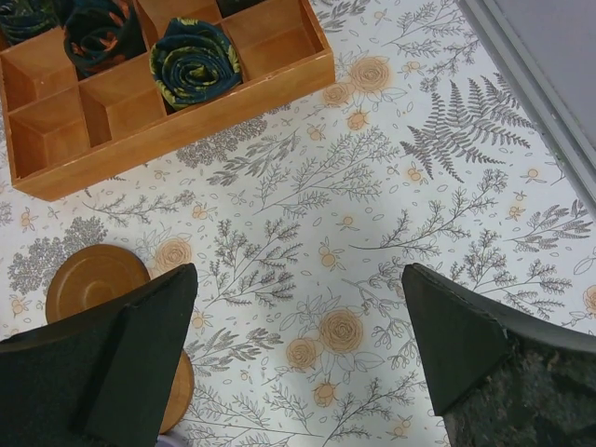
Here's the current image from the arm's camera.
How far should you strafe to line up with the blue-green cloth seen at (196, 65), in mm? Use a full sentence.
To be in line with the blue-green cloth seen at (196, 65), the fingertips should slide 108 mm left.
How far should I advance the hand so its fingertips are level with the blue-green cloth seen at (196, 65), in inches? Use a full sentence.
In the pointing direction, the distance still to close between the jaws and the blue-green cloth seen at (196, 65) is 11.2 in.
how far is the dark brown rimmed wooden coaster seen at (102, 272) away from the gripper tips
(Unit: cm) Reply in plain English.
Straight-line range from the fingertips to the dark brown rimmed wooden coaster seen at (102, 272): 29.7 cm.
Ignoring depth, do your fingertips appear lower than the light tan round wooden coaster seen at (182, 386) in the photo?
No.
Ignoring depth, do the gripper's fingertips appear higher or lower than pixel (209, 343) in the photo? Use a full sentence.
The gripper's fingertips are higher in the photo.
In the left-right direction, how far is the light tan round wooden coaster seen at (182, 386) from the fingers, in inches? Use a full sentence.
With respect to the gripper tips, the lateral displacement of the light tan round wooden coaster seen at (182, 386) is 4.2 in left.
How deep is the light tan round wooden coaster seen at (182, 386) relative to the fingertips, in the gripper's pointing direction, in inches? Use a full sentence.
Moving straight along its axis, the tool tip reaches the level of the light tan round wooden coaster seen at (182, 386) after 0.7 in.
